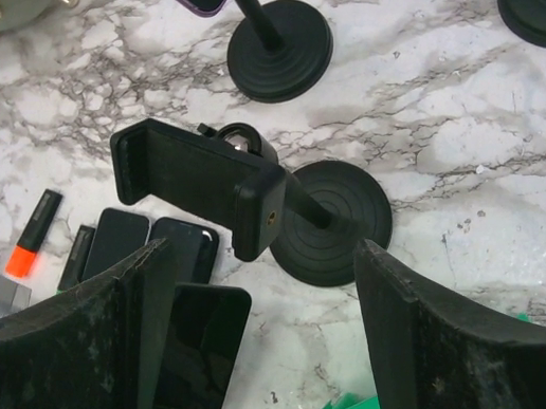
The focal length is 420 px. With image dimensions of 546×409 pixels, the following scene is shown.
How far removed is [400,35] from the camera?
1.273ft

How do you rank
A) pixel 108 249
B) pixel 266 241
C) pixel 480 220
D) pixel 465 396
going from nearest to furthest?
pixel 465 396
pixel 266 241
pixel 480 220
pixel 108 249

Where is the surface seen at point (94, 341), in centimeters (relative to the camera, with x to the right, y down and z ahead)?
(-3.7, 2.8, 8.6)

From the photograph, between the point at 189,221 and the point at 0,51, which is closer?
the point at 189,221

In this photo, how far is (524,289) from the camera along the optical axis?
309mm

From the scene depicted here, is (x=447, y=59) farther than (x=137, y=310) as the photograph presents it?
Yes

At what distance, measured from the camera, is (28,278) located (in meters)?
0.485

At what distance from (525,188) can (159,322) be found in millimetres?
309

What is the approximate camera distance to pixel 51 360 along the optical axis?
0.070 m

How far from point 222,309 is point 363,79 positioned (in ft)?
0.806

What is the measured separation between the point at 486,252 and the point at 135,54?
0.440m

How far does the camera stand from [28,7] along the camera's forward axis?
538 millimetres

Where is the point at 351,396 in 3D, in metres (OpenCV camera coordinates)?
(0.061, 0.150, 0.322)

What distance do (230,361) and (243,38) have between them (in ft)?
1.032

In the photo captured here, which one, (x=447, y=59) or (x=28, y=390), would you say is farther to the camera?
(x=447, y=59)

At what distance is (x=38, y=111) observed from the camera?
543 millimetres

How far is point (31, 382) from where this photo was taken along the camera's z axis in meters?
0.064

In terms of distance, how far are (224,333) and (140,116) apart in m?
0.279

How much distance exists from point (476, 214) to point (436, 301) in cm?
27.6

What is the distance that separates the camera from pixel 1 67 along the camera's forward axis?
0.592 meters

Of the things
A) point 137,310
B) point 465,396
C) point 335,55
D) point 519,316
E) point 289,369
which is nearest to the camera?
point 465,396

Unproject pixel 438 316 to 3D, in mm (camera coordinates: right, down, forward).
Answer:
(32, 22, 79)

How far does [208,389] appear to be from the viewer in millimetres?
332
